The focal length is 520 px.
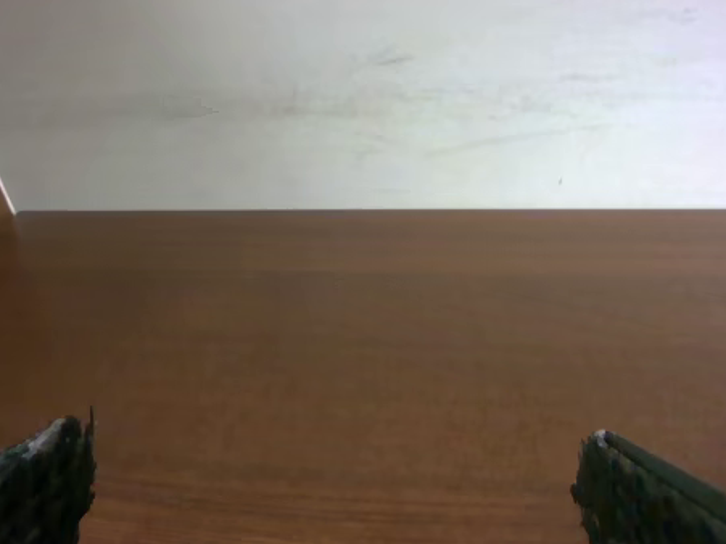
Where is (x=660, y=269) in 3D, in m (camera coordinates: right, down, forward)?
(0.271, -0.002, 0.482)

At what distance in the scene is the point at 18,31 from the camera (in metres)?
0.563

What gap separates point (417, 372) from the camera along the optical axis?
375mm

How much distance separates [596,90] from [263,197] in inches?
15.13

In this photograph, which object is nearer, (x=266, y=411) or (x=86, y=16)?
(x=266, y=411)

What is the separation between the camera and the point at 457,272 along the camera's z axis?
0.494 metres

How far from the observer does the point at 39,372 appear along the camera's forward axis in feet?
1.282

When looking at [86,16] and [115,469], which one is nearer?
[115,469]

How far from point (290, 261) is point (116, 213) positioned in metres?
0.287

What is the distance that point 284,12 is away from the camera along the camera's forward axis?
530 mm

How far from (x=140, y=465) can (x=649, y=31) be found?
57.1cm

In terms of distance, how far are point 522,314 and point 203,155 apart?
16.05 inches

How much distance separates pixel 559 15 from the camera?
19.97 inches

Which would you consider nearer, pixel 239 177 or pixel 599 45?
pixel 599 45

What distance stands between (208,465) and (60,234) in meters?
0.443

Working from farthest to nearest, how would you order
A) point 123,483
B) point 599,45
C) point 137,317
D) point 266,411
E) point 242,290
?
point 599,45 → point 242,290 → point 137,317 → point 266,411 → point 123,483

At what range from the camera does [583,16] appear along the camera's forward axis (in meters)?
0.506

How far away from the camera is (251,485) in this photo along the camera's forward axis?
0.970 feet

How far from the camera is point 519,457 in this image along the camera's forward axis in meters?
0.305

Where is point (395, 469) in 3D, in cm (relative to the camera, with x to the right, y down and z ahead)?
(1.8, 11.4, 30.2)

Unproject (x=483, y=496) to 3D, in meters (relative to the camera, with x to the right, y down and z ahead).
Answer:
(0.065, 0.121, 0.283)

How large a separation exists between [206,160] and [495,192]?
1.116 ft

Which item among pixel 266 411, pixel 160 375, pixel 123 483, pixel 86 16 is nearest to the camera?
pixel 123 483
